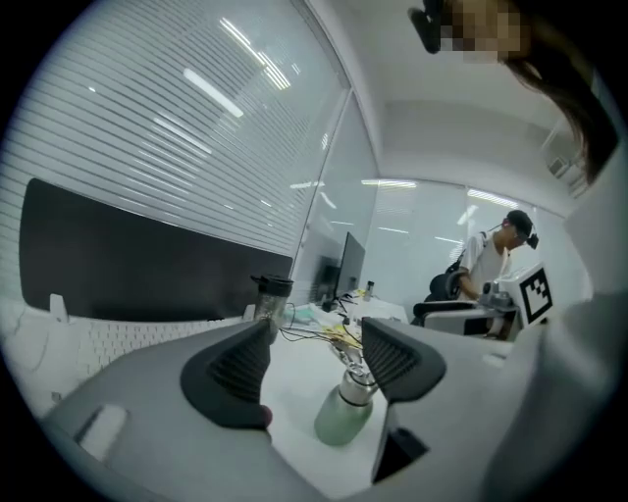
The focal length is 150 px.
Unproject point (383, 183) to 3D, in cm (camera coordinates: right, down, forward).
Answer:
(93.3, -89.8, 185.0)

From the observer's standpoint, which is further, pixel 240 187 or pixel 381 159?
pixel 381 159

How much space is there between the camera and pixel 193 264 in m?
0.30

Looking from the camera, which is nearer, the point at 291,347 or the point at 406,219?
the point at 291,347

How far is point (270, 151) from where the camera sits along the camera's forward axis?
463mm

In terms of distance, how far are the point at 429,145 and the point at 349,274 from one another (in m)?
2.27

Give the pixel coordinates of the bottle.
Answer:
[345, 413]

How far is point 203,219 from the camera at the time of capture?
340 mm

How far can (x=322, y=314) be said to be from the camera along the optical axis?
2.231 feet

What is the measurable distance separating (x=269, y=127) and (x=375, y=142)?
5.116ft

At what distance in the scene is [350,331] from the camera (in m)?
0.56

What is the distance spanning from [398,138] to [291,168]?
2279 mm

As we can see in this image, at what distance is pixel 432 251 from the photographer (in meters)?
1.44

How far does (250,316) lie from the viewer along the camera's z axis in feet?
1.49

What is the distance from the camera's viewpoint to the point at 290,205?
60.9 centimetres

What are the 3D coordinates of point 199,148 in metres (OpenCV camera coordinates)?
(-0.300, -0.260, 0.280)

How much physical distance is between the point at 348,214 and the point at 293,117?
0.80 metres

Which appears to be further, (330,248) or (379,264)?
(379,264)
